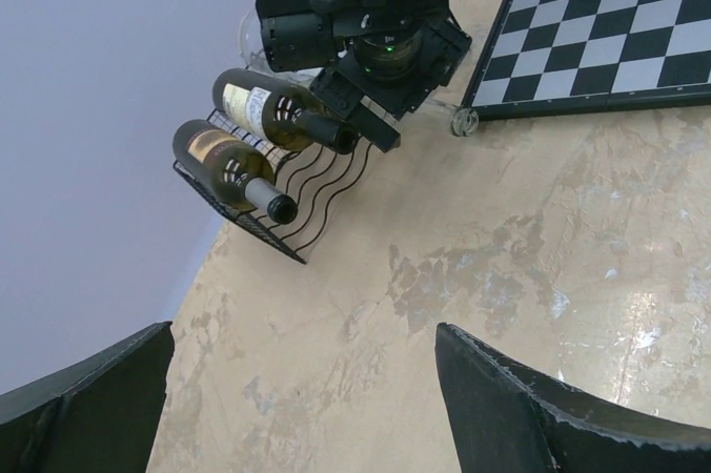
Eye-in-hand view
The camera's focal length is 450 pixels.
Fingertips to the bottle at column 223, row 162, what's the distance? About 15.5 inches straight-line.
